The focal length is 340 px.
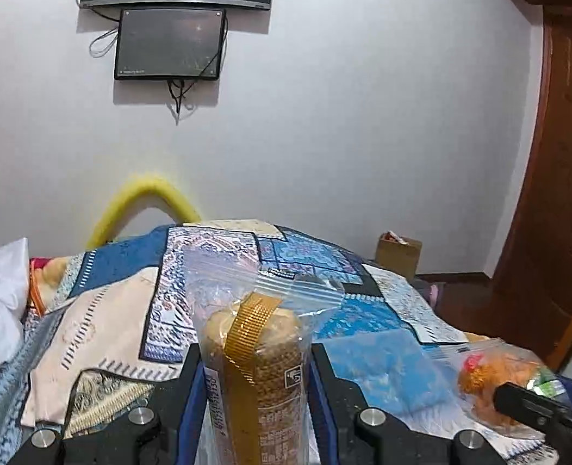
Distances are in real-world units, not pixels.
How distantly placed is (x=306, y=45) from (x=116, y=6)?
2.509ft

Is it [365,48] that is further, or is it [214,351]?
[365,48]

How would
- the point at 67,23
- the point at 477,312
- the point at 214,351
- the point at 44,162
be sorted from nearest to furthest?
1. the point at 214,351
2. the point at 67,23
3. the point at 44,162
4. the point at 477,312

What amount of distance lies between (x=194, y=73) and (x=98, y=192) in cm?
61.5

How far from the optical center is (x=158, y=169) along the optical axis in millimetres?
1259

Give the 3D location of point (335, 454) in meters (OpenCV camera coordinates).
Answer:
(0.013, 0.051, 0.065)

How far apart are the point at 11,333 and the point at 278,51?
1.294 metres

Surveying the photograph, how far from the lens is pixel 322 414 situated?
80 millimetres

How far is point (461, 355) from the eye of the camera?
0.445 metres

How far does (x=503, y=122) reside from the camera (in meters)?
1.630

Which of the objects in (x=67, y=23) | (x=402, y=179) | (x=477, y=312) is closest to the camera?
(x=67, y=23)

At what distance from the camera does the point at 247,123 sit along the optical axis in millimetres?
1294

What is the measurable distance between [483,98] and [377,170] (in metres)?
0.820

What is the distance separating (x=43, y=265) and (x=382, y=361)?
2.326 feet

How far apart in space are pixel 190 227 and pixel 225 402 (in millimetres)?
566

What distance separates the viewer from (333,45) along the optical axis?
124.9 centimetres

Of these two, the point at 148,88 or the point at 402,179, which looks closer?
the point at 148,88

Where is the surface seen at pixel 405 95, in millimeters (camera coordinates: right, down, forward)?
(569, -654, 1419)

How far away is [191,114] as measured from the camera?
1.216 m

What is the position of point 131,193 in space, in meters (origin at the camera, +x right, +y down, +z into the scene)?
(-0.613, -0.166, 1.234)

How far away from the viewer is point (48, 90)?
987mm

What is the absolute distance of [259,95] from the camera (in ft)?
4.140

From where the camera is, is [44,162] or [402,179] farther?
[402,179]
